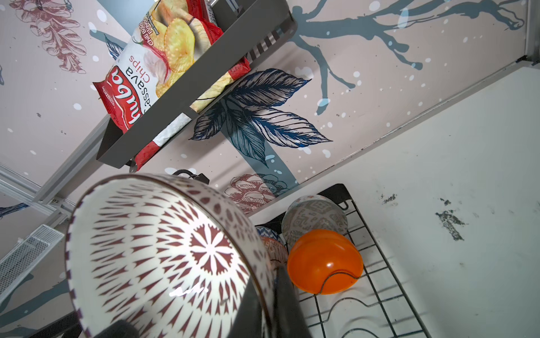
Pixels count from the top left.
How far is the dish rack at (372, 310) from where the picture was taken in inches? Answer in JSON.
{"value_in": 10.7}
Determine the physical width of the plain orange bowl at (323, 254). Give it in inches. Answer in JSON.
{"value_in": 4.2}
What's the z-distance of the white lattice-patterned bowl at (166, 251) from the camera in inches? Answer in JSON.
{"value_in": 5.0}
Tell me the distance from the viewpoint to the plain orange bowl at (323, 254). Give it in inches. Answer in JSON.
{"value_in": 11.3}
